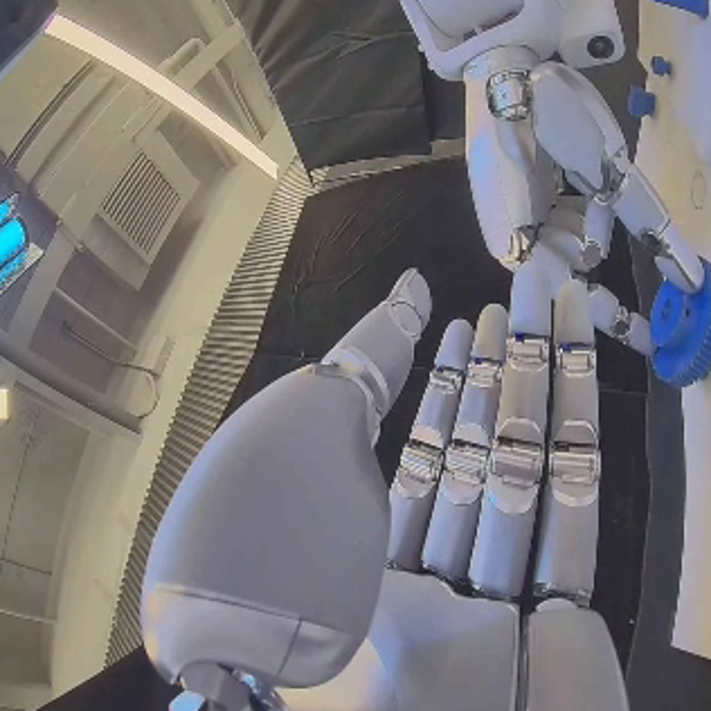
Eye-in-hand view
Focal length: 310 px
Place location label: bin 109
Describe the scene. A silver-grey robot hand with its fingers extended fills the foreground, and a second robotic hand touches a blue gear near the right edge. Black sheeting covers the area behind them. On the left, a room is visible at a tilt, with a bright strip light and a vent.
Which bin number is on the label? The label says bin 109.
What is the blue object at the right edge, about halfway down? It is a blue gear with teeth around its rim.
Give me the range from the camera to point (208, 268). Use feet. around 6.2 ft
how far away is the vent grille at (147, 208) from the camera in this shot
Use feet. around 5.9 ft
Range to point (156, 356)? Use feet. around 5.8 ft
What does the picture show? It shows a robot's hand close up, with another robotic hand reaching toward a blue part in an indoor space.
